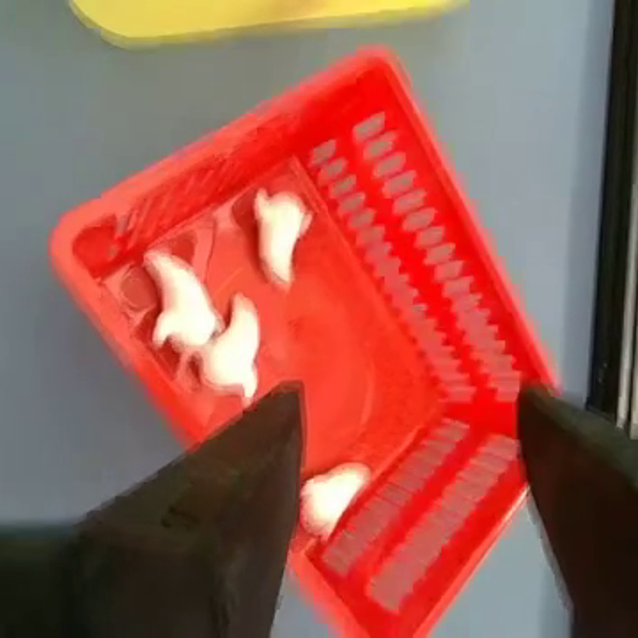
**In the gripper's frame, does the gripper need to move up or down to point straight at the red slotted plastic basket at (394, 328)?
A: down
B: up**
A

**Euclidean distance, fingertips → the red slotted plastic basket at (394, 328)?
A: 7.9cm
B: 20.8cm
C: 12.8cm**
C

